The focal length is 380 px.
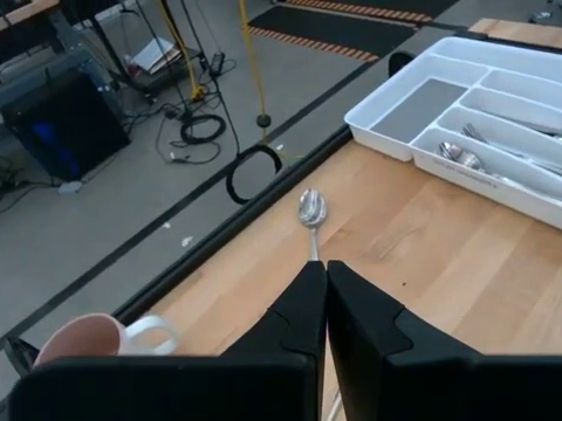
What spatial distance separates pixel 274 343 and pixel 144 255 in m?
1.83

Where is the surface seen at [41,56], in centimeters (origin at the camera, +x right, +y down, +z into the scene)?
(-147.1, -94.5, 233.4)

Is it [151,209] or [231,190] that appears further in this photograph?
[151,209]

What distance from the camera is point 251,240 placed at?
542 mm

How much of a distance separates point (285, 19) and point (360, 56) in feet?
3.54

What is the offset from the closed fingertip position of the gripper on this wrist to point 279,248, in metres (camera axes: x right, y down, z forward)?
(-0.014, 0.032, 0.411)

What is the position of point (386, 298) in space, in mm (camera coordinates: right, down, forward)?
(22, 18, 78)

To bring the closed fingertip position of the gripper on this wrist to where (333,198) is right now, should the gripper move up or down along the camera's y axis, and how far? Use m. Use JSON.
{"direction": "up", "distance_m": 0.038}

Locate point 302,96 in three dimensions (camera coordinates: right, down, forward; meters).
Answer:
(0.135, -0.712, 2.372)

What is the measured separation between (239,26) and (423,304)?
3.49 metres

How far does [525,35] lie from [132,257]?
166.5 cm

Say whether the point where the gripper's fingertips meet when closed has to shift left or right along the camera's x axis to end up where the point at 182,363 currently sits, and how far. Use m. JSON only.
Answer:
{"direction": "left", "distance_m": 0.021}

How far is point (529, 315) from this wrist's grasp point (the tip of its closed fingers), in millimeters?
379

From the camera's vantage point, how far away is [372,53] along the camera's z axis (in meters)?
2.53

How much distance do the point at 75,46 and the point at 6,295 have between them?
148.9cm

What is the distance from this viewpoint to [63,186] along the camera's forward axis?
2.30 m

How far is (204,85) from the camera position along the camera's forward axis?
2746 millimetres

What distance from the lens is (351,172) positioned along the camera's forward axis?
587 millimetres

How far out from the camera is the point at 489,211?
0.48 meters

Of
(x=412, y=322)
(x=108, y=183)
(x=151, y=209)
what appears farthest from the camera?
(x=108, y=183)

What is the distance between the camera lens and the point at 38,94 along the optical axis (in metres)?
2.07

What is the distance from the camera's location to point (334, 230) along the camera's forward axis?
20.43 inches

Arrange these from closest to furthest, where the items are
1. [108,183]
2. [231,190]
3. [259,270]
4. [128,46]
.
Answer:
[259,270], [231,190], [108,183], [128,46]

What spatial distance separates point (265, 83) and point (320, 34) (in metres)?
0.70

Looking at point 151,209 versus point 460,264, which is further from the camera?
point 151,209

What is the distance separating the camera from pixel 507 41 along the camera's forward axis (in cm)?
71.0

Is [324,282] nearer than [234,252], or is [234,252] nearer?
[324,282]
